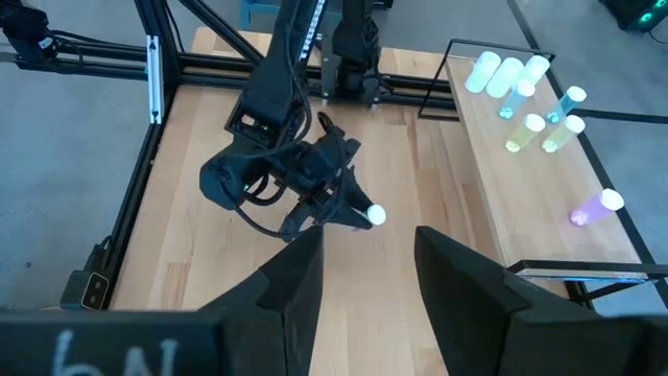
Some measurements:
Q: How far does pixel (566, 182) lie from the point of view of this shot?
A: About 49.5 cm.
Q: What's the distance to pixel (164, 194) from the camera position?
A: Somewhere near 55.4 cm.
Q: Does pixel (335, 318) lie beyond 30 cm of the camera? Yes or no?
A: Yes
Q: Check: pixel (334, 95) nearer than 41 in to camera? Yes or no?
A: Yes
